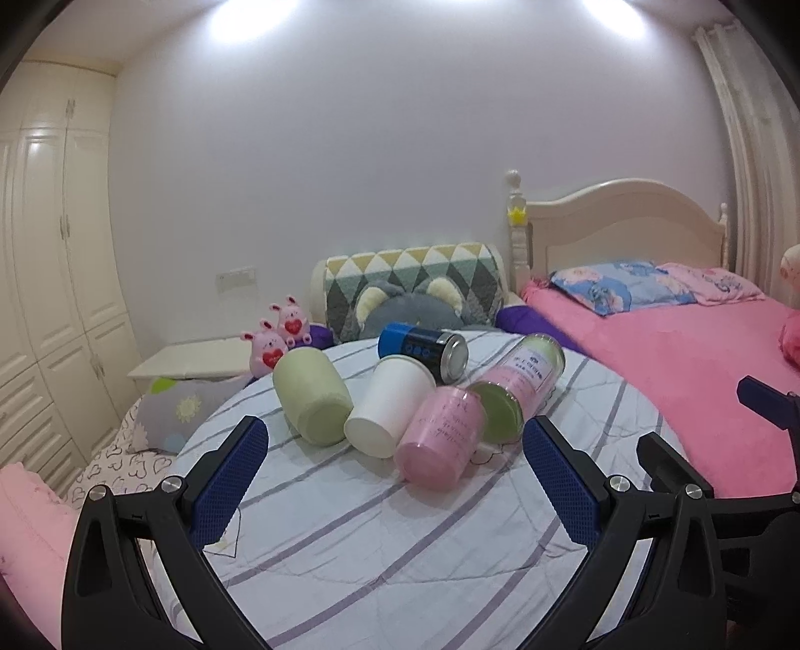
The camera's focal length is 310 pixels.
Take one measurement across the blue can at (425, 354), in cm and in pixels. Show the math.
Physical size ≈ 12.2 cm
Endpoints: (377, 346), (467, 362)
Size in pixels = sqrt((467 - 377)^2 + (362 - 346)^2) = 91 px
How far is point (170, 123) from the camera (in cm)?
101.1
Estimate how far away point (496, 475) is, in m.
0.227
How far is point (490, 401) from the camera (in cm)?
25.4
